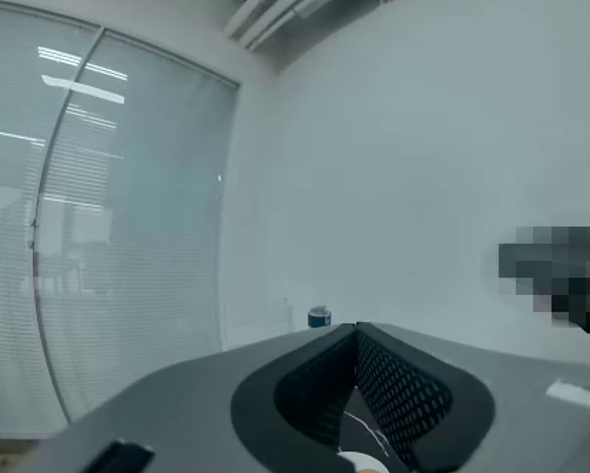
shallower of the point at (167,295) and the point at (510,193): The point at (510,193)
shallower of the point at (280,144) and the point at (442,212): The point at (442,212)
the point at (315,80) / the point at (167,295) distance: 1.65 m
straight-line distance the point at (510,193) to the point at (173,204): 1.67 m
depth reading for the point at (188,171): 1.36 m
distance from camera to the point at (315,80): 1.23 m
